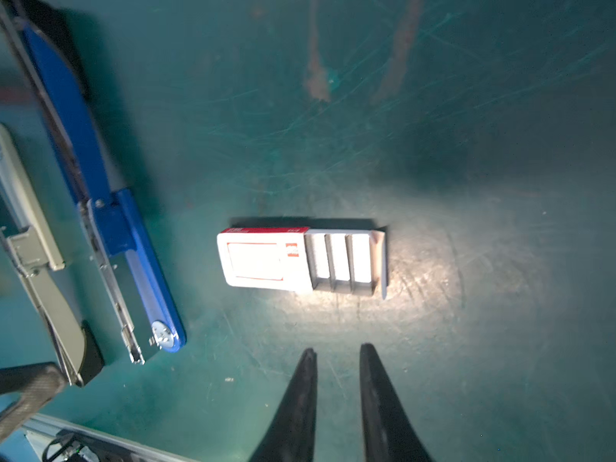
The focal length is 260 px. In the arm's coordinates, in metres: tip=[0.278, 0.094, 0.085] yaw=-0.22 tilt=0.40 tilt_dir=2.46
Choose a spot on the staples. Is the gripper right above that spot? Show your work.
Staples: at (339, 260)
Where the gripper would land: (372, 265)
Gap right in the picture ≈ -0.021 m
Gap up in the picture ≈ 0.001 m
Picture right, in the arm's axes = (cos(yaw), sin(yaw)) = (cos(-0.22), sin(-0.22)) = (0.976, -0.218)
Picture up, in the arm's axes = (-sin(yaw), cos(yaw)) = (0.218, 0.976)
Move = gap right × picture right + gap up × picture up = -0.021 × (0.976, -0.218) + 0.001 × (0.218, 0.976) = (-0.020, 0.006) m
Goal = tip + move = (0.278, 0.094) + (-0.020, 0.006) = (0.258, 0.100) m
Length of the move = √((-0.020)² + 0.006²) = 0.021 m
Lined up (within 0.02 m)? 0.021 ≥ 0.02, so no
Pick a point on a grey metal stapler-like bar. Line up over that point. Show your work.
Grey metal stapler-like bar: at (29, 247)
Where the gripper would land: (372, 265)
Gap right in the picture ≈ -0.367 m
Gap up in the picture ≈ -0.041 m, ignoring height (the point only appears above the landing spot because of the viewpoint)
Picture right, in the arm's axes = (cos(yaw), sin(yaw)) = (cos(-0.22), sin(-0.22)) = (0.976, -0.218)
Picture up, in the arm's axes = (-sin(yaw), cos(yaw)) = (0.218, 0.976)
Move = gap right × picture right + gap up × picture up = -0.367 × (0.976, -0.218) + (-0.041) × (0.218, 0.976) = (-0.367, 0.040) m
Goal = tip + move = (0.278, 0.094) + (-0.367, 0.040) = (-0.089, 0.134) m
Length of the move = √((-0.367)² + 0.040²) = 0.369 m
Lined up to begin with (within 0.02 m)? 0.369 ≥ 0.02, so no
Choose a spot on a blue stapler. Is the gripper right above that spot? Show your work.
Blue stapler: at (94, 191)
Where the gripper would land: (372, 265)
Gap right in the picture ≈ -0.219 m
Gap up in the picture ≈ 0.030 m
Picture right, in the arm's axes = (cos(yaw), sin(yaw)) = (cos(-0.22), sin(-0.22)) = (0.976, -0.218)
Picture up, in the arm's axes = (-sin(yaw), cos(yaw)) = (0.218, 0.976)
Move = gap right × picture right + gap up × picture up = -0.219 × (0.976, -0.218) + 0.030 × (0.218, 0.976) = (-0.207, 0.077) m
Goal = tip + move = (0.278, 0.094) + (-0.207, 0.077) = (0.071, 0.171) m
Length of the move = √((-0.207)² + 0.077²) = 0.221 m
Lined up (within 0.02 m)? 0.221 ≥ 0.02, so no
